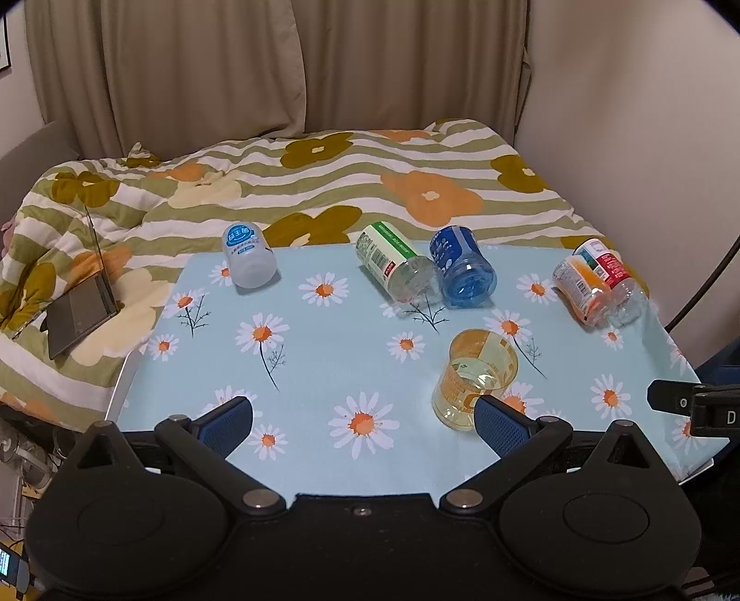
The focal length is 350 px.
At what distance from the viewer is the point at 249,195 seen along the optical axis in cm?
94.8

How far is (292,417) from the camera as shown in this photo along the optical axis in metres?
0.317

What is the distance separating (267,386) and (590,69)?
131.3 cm

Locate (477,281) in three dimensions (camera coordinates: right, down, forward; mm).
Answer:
(131, -45, 380)

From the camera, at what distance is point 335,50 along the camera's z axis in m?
1.091

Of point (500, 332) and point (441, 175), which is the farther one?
point (441, 175)

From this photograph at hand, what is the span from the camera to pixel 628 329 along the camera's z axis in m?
0.385

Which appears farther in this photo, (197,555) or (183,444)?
(183,444)

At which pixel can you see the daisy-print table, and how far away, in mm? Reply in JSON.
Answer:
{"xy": [324, 361], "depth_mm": 359}

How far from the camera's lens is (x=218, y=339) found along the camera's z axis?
37.6 cm

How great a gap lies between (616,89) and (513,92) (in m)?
0.582

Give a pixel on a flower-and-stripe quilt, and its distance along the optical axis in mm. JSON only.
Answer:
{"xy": [324, 185], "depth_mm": 938}

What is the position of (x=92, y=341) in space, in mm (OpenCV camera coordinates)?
(-588, 46, 582)

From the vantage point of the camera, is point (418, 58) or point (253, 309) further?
point (418, 58)

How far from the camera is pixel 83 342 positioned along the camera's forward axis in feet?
1.893

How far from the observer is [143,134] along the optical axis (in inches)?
48.38

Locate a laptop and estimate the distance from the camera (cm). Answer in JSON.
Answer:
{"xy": [83, 305], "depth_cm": 65.7}

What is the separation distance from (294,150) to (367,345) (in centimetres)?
105.5

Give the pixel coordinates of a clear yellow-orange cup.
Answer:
(473, 378)

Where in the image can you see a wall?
[648, 116]

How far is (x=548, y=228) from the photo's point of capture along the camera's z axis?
2.449 feet

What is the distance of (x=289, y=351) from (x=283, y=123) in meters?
1.243
